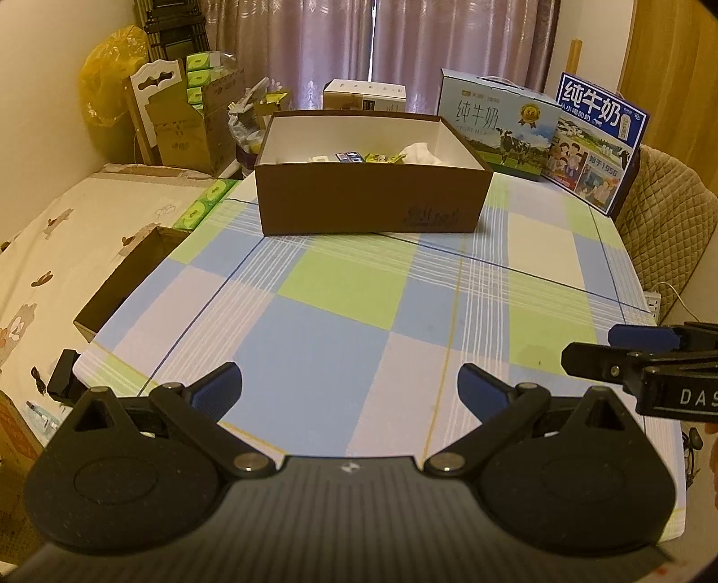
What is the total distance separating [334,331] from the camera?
383 mm

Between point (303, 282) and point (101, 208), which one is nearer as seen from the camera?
point (303, 282)

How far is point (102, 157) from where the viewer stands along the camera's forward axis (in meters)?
1.248

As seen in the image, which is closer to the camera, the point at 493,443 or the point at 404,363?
the point at 493,443

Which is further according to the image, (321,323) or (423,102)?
(423,102)

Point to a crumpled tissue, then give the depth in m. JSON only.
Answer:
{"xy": [420, 152], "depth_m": 0.611}

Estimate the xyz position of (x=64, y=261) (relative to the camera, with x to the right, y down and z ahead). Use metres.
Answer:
(-1.009, -0.089, 0.852)

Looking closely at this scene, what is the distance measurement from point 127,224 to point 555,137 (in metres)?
1.336

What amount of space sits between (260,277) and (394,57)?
1.495 m

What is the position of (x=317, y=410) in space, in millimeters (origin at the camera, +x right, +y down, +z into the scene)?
(-34, 122, 314)

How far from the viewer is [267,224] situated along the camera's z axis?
48.4 cm

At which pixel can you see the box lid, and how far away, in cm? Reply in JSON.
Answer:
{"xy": [130, 278], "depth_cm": 68.7}

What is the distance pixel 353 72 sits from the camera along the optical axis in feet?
4.821

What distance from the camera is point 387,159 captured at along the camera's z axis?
2.009 feet

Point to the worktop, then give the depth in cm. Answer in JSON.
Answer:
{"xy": [341, 323], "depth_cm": 39.3}

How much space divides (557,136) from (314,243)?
25.28 inches

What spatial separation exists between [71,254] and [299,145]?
935mm

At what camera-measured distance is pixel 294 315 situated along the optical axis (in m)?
0.396

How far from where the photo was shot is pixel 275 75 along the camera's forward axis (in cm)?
155.0

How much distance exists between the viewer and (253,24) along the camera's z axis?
1.369m
